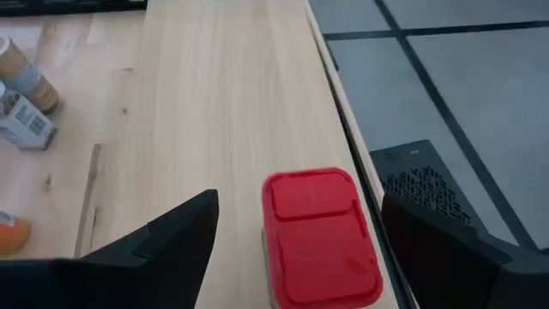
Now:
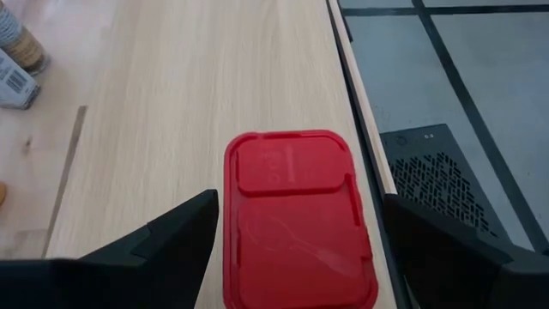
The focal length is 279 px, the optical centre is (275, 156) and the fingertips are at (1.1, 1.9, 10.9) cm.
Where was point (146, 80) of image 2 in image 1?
[170, 123]
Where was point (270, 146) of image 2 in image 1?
[295, 182]
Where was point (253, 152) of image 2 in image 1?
[283, 188]
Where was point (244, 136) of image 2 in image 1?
[275, 175]
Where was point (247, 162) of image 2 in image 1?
[280, 196]
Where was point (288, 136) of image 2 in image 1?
[307, 173]
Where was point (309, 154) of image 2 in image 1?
[324, 186]
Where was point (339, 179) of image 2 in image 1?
[348, 204]
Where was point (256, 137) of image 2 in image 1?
[284, 176]
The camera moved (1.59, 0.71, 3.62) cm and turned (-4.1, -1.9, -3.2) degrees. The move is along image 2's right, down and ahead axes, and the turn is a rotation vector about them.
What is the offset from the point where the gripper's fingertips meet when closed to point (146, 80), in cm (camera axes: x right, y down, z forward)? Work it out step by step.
In image 1: (170, 123)
Lens distortion: small
Without the rotation = (170, 123) rotated by (4.1, 1.9, 3.2) degrees = (182, 97)
Disparity in x = 182 - 146 = 36 px
Pixels from centre = 182 - 275 = -93 px
Depth = (focal length * move right - pixels from centre * move ahead) / disparity = (279 * 1.59 - (-93) * 3.62) / 36 = (443.61 - (-336.66)) / 36 = 780.27 / 36 = 21.7 cm
Right of the camera ≈ -10.2 cm
Down from the camera ≈ -6.0 cm
From the fingertips = (right, down, depth) - fingertips = (-10.2, -6.0, 21.7) - (1.1, 1.9, 10.9) = (-11.3, -7.9, 10.8) cm
Is that point where the fingertips would close? no
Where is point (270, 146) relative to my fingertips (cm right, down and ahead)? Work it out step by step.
In image 1: (295, 182)
Lens distortion: small
Without the rotation = (295, 182) rotated by (4.1, 1.9, 3.2) degrees = (303, 163)
Disparity in x = 303 - 270 = 33 px
Pixels from centre = 303 - 275 = 28 px
Depth = (focal length * move right - pixels from centre * move ahead) / disparity = (279 * 1.59 - 28 * 3.62) / 33 = (443.61 - 101.36) / 33 = 342.25 / 33 = 10.4 cm
Right of the camera = (x - centre x) * depth / focal length = (270 - 275) * 10.4 / 279 = -0.2 cm
Down from the camera = (y - centre y) * depth / focal length = (146 - 156) * 10.4 / 279 = -0.4 cm
From the fingertips = (right, down, depth) - fingertips = (-0.2, -0.4, 10.4) - (1.1, 1.9, 10.9) = (-1.3, -2.3, -0.5) cm
Is that point where the fingertips would close? no
